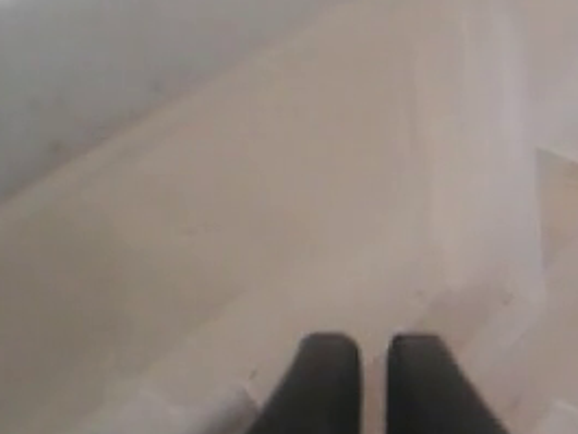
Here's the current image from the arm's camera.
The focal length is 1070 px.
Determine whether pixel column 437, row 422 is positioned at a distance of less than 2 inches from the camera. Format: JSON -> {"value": false}
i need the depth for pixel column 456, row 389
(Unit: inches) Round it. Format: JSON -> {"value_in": 4}
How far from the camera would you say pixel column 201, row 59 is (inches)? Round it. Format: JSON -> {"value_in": 4}
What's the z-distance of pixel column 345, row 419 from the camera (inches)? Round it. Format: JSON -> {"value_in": 4}
